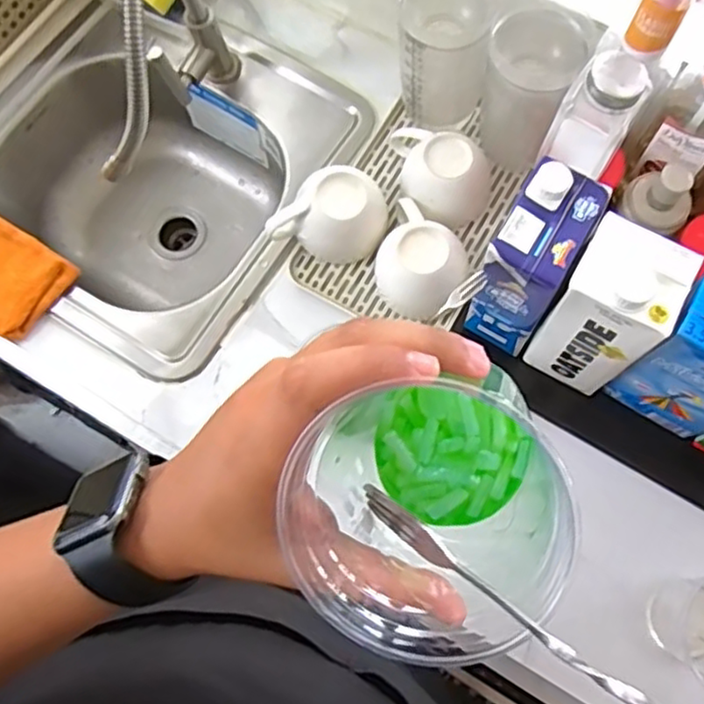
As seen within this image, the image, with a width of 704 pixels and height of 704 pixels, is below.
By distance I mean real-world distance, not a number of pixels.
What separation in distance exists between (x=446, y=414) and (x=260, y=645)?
7.52 inches

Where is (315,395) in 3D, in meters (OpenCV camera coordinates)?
(-0.011, 0.014, 0.219)

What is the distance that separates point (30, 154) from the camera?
791 millimetres

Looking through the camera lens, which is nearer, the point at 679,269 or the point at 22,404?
the point at 679,269

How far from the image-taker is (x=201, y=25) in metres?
0.67

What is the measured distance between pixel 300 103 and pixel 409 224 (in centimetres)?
23.3

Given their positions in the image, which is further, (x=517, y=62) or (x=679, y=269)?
(x=517, y=62)

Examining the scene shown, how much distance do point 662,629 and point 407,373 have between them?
48.7cm

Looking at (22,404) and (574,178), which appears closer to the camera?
(574,178)

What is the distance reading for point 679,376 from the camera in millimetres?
505

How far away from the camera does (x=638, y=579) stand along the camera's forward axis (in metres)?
0.61

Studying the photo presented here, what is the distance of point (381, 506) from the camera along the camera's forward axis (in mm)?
283

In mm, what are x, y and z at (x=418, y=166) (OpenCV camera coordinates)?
(65, -181, 649)

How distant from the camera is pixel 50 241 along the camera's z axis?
2.727ft

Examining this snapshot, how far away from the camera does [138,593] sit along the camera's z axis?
0.30m

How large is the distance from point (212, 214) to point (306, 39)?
24.0 centimetres

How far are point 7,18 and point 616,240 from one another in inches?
26.52

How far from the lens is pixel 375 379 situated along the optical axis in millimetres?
217

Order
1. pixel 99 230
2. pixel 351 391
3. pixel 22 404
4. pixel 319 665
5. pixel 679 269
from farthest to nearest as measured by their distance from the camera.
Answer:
pixel 22 404 → pixel 99 230 → pixel 679 269 → pixel 319 665 → pixel 351 391

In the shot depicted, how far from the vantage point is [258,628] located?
0.42 m

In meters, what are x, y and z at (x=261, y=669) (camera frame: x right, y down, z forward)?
(-0.047, 0.169, 0.379)

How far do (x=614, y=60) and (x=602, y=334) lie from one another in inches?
7.89

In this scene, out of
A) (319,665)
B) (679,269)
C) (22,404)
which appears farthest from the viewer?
(22,404)
